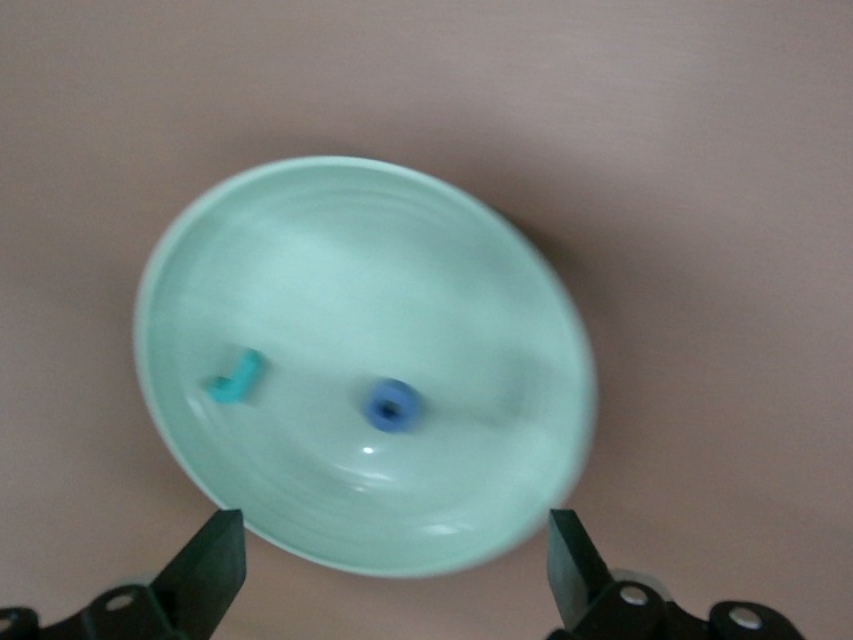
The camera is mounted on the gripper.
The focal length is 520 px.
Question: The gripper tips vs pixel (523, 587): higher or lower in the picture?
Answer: The gripper tips are higher in the picture.

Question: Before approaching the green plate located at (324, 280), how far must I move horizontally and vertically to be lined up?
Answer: The planar move that aligns the end effector with the green plate is 3.6 cm left and 7.6 cm up.

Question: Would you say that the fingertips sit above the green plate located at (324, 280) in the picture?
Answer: No.

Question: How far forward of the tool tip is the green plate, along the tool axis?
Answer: Along the gripper's pointing direction, the green plate lies ahead of the fingertips by 6.6 cm.

